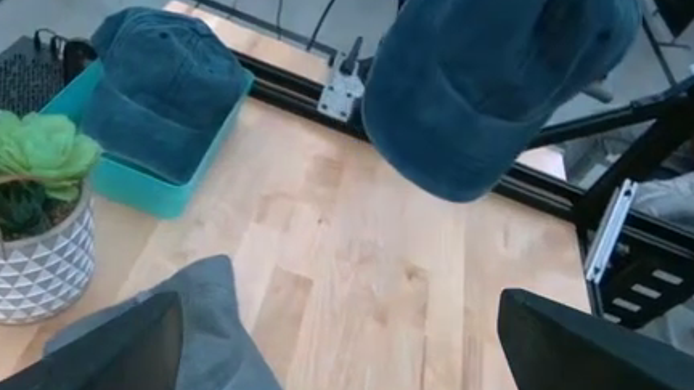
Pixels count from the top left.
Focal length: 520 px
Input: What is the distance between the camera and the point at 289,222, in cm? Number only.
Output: 64.8
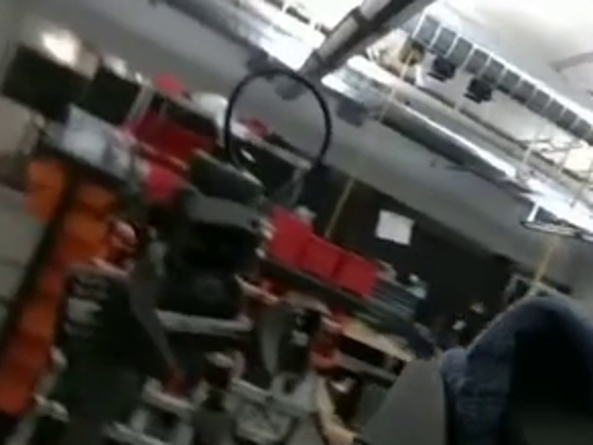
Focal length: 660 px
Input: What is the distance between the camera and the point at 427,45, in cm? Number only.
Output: 483.0
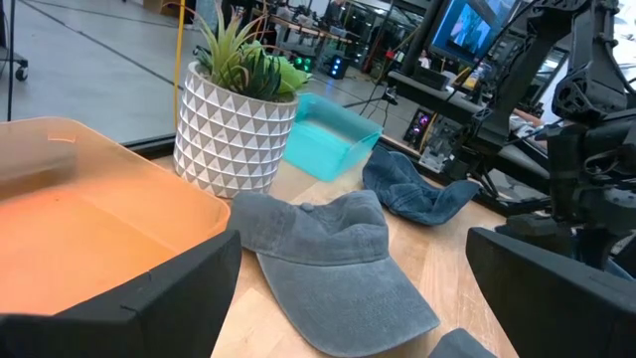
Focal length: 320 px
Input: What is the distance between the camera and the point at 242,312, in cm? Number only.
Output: 25.8
